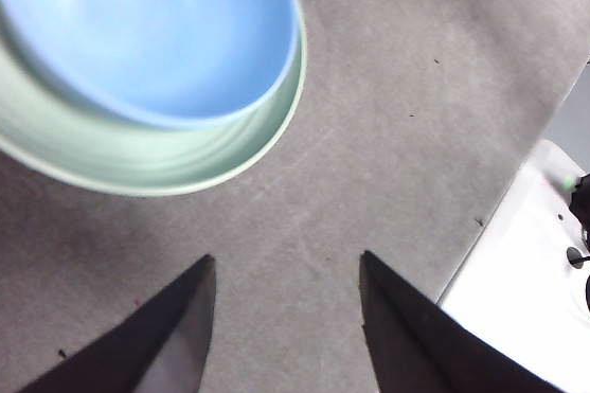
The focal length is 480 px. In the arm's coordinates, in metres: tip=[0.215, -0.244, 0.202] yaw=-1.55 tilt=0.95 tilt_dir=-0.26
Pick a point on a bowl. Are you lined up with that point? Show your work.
Bowl: at (145, 3)
Where the gripper would land if it went straight down: (174, 362)
Error right in the image ≈ -0.052 m
Error up in the image ≈ 0.179 m
Image right, in the arm's axes = (cos(yaw), sin(yaw)) = (cos(-1.55), sin(-1.55)) = (0.021, -1.000)
Image up, in the arm's axes = (-sin(yaw), cos(yaw)) = (1.000, 0.021)
Move = error right × image right + error up × image up = -0.052 × (0.021, -1.000) + 0.179 × (1.000, 0.021) = (0.178, 0.056) m
New position = tip + move = (0.215, -0.244) + (0.178, 0.056) = (0.393, -0.188) m
Length of the move = √(0.178² + 0.056²) = 0.187 m
Lined up (within 0.02 m)? 0.187 ≥ 0.02, so no
